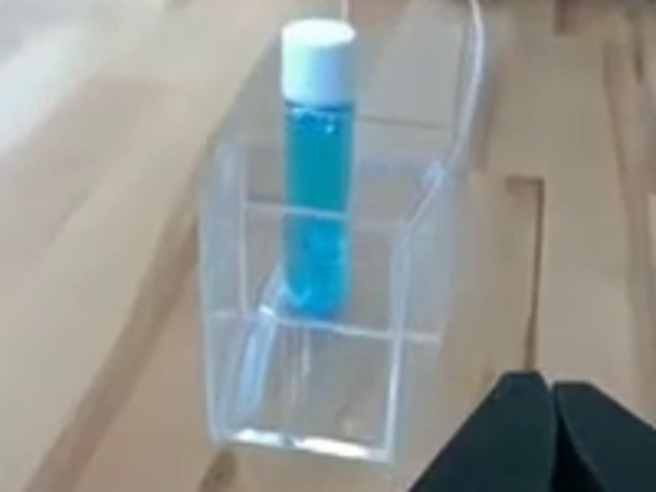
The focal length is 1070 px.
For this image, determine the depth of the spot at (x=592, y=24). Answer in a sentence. Measured from the camera, the spot at (x=592, y=24) is 721 mm away.
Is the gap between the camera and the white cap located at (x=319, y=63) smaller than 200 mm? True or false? false
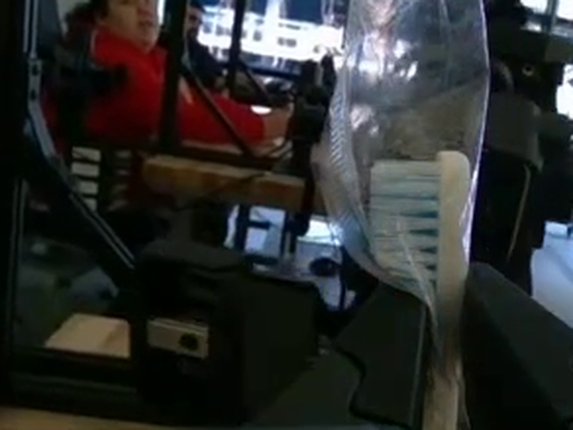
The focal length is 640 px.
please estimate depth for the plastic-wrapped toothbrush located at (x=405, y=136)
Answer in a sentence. The distance from the camera to the plastic-wrapped toothbrush located at (x=405, y=136) is 97 mm.
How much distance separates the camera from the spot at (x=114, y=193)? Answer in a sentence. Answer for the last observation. The camera is separated from the spot at (x=114, y=193) by 1638 mm.
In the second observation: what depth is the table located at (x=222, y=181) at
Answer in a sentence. The distance between the lens and the table located at (x=222, y=181) is 1521 mm.
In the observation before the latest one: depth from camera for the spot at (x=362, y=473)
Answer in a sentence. The spot at (x=362, y=473) lies at roughly 322 mm from the camera.
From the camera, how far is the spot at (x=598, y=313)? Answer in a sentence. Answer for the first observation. Along the camera's viewing axis, the spot at (x=598, y=313) is 398 mm out.
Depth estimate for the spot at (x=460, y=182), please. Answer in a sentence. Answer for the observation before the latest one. The camera is separated from the spot at (x=460, y=182) by 499 mm.
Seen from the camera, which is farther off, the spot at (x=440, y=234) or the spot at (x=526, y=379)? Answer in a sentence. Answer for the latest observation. Between the spot at (x=440, y=234) and the spot at (x=526, y=379), the greater distance from the camera belongs to the spot at (x=440, y=234).
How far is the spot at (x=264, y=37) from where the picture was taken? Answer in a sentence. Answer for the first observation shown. Relative to the camera, the spot at (x=264, y=37) sits at a depth of 677 mm.
